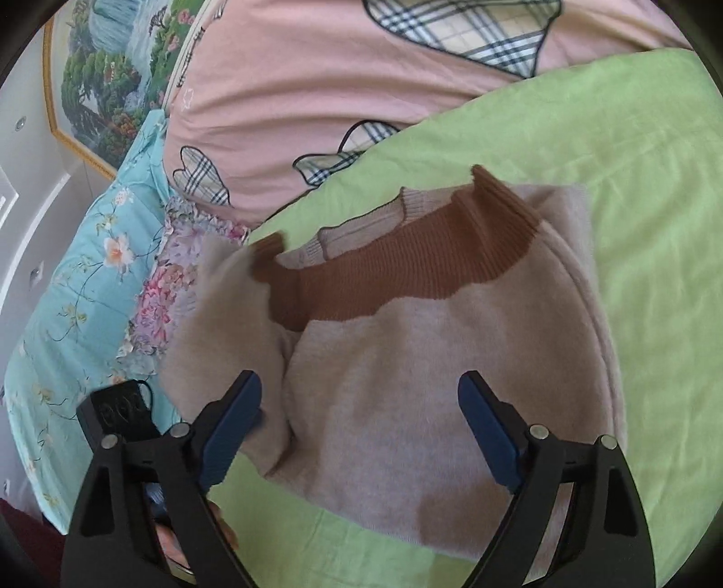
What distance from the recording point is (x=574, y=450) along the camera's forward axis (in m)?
0.057

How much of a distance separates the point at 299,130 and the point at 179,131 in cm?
28.1

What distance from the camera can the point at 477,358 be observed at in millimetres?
169

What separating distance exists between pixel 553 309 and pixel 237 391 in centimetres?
16.4

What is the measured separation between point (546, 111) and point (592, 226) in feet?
0.446

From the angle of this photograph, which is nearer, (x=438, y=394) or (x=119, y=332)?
(x=438, y=394)

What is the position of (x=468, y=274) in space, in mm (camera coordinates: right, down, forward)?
(83, -17, 196)

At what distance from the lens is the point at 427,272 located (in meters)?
0.223

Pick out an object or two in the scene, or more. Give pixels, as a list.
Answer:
- green sheet [633,190]

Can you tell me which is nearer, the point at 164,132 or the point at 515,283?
the point at 515,283

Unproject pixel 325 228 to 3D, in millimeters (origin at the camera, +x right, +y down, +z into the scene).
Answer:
(-45, -94, 367)

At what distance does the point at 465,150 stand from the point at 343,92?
0.170 meters

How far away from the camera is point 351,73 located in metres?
0.247

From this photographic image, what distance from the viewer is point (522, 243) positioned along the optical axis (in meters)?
0.162

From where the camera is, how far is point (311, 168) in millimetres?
422

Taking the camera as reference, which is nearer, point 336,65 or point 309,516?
point 309,516

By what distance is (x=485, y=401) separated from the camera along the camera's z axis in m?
0.088

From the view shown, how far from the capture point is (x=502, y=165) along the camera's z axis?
21.2cm
